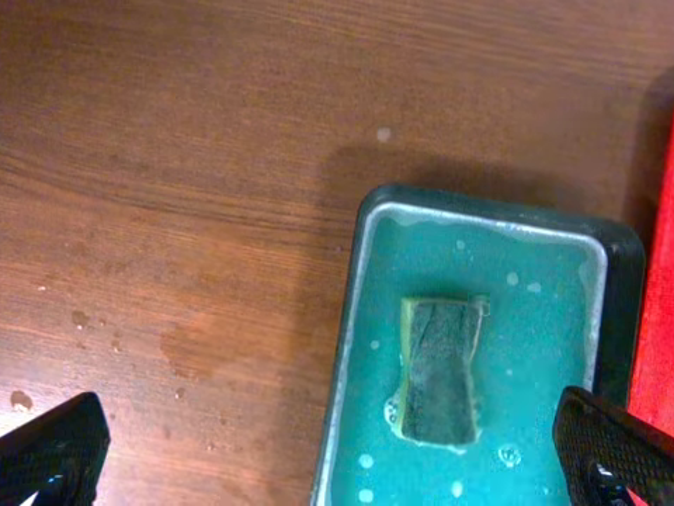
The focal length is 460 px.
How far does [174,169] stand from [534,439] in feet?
1.06

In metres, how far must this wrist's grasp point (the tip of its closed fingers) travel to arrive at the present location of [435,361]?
0.24

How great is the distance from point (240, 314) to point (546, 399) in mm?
224

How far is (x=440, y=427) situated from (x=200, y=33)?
1.128 feet

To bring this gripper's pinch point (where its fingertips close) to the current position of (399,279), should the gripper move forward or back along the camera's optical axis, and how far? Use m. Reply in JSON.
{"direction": "forward", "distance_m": 0.230}

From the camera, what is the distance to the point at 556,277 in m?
0.32

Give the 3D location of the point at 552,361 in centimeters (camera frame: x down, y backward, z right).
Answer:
(7.6, -31.7, 15.0)

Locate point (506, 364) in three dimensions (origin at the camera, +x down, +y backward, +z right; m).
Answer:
(0.078, -0.317, 0.118)

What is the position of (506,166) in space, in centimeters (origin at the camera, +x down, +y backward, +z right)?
(-6.5, -34.3, 12.7)

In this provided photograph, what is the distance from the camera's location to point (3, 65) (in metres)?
0.35

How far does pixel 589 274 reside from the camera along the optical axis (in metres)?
0.32

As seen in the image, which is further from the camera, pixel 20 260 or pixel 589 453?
pixel 20 260

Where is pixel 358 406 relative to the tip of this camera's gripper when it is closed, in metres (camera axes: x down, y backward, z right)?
(0.073, -0.221, 0.017)

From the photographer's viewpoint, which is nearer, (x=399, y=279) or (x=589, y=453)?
(x=589, y=453)

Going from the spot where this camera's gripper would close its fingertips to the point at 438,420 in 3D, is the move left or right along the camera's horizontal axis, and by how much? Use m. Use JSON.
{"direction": "right", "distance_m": 0.070}

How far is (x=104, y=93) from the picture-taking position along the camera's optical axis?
0.35 m

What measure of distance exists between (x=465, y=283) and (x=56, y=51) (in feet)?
1.19

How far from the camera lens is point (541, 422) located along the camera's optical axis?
313mm

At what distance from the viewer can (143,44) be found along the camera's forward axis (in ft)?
1.17

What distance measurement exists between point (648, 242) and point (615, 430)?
0.32 m

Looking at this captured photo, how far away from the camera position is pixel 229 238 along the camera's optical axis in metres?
0.34

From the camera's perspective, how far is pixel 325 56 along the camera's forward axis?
1.159 ft

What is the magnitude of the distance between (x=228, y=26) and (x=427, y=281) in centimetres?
25.1

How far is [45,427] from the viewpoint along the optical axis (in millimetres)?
76
